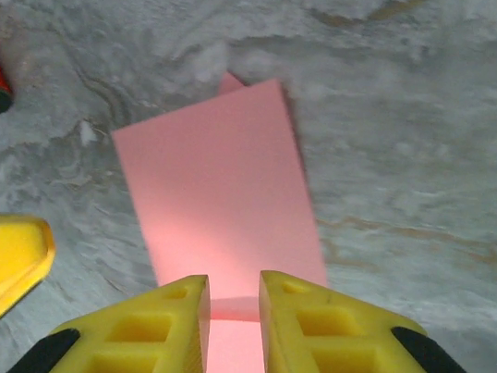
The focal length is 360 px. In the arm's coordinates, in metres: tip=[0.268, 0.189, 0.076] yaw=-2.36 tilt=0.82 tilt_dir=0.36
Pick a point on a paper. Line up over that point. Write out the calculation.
Paper: pixel (212, 167)
Where the gripper would land: (344, 230)
Error right in the image ≈ -0.068 m
Error up in the image ≈ 0.017 m
Image right, in the arm's axes = (cos(yaw), sin(yaw)) = (cos(-2.36), sin(-2.36)) = (-0.710, -0.704)
Image up, in the arm's axes = (-sin(yaw), cos(yaw)) = (0.704, -0.710)
Move = error right × image right + error up × image up = -0.068 × (-0.710, -0.704) + 0.017 × (0.704, -0.710) = (0.060, 0.036) m
Goal = tip + move = (0.268, 0.189) + (0.060, 0.036) = (0.328, 0.225) m
Length of the move = √(0.060² + 0.036²) = 0.070 m
Lined up before moving (within 0.02 m)? 0.070 ≥ 0.02, so no
